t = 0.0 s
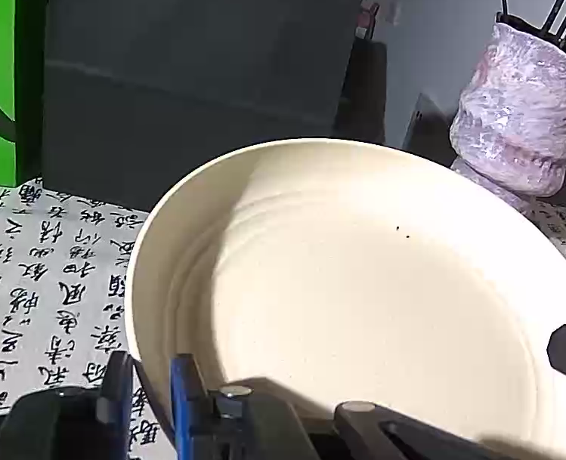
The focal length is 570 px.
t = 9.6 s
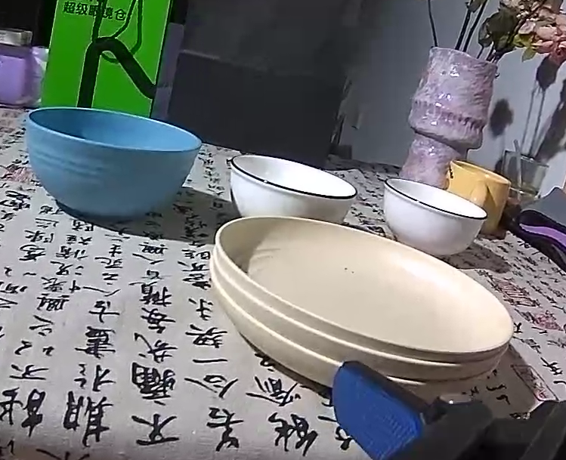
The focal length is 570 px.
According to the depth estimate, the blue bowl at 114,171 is 400 mm from the camera.
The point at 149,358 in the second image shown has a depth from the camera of 284 mm.
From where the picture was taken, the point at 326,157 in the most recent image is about 878 mm away.
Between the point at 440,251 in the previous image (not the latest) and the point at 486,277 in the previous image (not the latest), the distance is 27 mm.
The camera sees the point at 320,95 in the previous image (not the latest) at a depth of 457 mm.
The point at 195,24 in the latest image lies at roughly 814 mm from the camera.
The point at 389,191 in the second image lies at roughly 580 mm from the camera.
